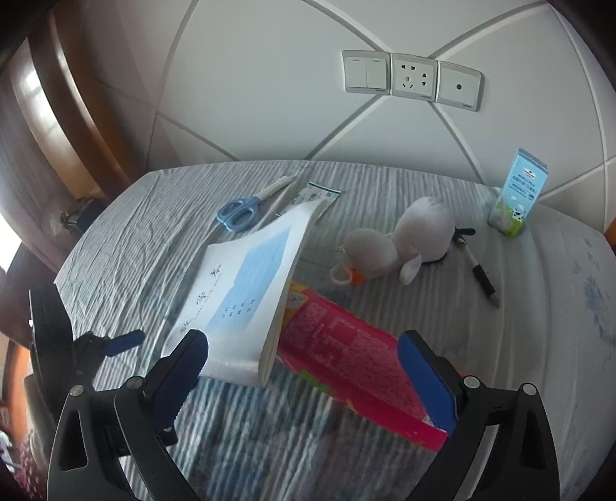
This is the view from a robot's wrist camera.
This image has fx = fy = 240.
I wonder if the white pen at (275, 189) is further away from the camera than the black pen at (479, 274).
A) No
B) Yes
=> B
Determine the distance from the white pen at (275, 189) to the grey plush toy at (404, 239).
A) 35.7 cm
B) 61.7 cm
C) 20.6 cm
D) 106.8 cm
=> C
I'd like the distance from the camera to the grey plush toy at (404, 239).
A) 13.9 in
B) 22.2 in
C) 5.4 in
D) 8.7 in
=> D
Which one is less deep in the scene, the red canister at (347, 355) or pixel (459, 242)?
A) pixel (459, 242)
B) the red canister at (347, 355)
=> B
